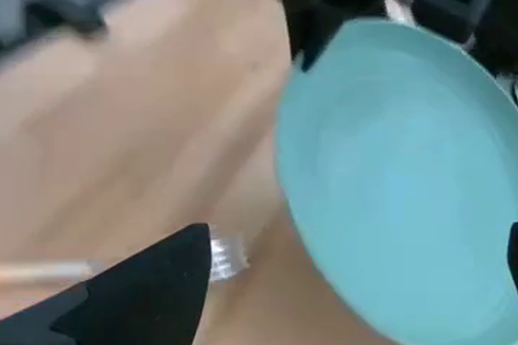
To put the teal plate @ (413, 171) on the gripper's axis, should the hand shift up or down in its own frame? Down
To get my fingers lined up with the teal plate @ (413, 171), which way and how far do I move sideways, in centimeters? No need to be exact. Right 6 centimeters
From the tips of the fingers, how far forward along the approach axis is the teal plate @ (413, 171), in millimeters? 226 millimeters
